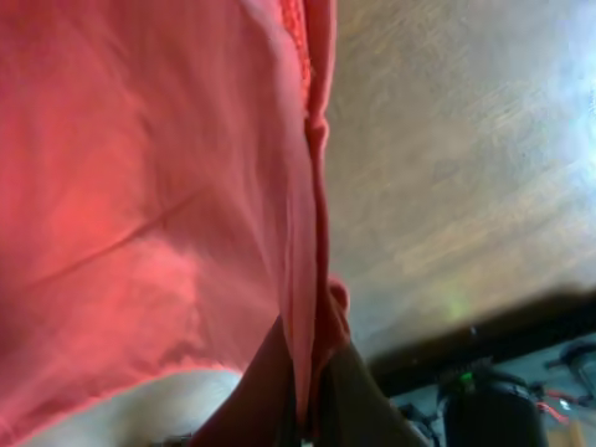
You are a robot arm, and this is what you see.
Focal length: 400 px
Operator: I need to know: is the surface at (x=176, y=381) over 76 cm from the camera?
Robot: no
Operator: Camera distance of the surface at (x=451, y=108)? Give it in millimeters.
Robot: about 213 mm
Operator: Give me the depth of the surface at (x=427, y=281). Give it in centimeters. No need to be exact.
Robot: about 27 cm
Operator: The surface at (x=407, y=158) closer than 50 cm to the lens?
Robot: yes
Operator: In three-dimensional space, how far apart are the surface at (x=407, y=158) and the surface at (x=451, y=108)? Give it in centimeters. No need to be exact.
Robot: about 4 cm
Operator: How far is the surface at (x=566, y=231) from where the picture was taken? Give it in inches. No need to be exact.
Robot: about 9 in
